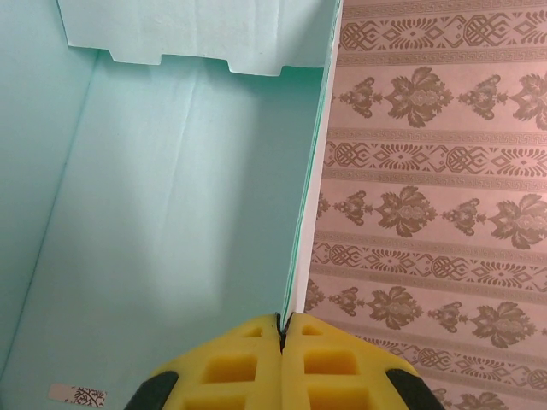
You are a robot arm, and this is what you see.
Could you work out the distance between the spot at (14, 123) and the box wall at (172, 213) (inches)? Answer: 2.3 inches
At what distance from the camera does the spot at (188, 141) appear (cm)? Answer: 12.7 centimetres
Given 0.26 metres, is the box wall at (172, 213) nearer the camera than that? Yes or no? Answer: yes
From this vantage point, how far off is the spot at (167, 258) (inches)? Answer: 4.8 inches
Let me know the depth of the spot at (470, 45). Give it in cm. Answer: 36.7 centimetres
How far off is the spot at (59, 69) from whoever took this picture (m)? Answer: 0.121 metres
